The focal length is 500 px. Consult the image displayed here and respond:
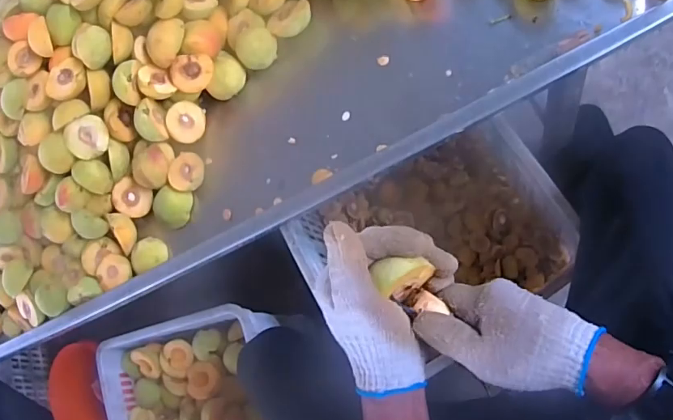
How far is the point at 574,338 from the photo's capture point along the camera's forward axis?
0.329m

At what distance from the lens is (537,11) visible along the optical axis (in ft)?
1.875

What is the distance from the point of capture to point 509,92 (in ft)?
1.607

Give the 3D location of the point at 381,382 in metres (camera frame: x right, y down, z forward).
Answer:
(0.033, 0.131, 0.362)

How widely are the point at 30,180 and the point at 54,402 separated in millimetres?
584

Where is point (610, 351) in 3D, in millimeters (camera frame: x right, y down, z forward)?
(198, 110, 318)

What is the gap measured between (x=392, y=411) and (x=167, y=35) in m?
0.551

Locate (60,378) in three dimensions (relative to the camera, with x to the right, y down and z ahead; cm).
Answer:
(-61.0, 38.7, 94.3)

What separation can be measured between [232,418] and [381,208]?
0.479 m

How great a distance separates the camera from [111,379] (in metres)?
0.855

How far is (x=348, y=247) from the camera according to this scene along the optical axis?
37.1cm

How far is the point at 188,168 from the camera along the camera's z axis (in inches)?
26.28

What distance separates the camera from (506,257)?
0.797 metres

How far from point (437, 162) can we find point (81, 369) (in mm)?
862

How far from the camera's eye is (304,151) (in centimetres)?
63.6

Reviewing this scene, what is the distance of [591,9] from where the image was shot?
54.0 cm

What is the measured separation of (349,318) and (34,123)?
58.7 centimetres

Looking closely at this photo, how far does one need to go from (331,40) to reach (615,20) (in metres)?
0.392
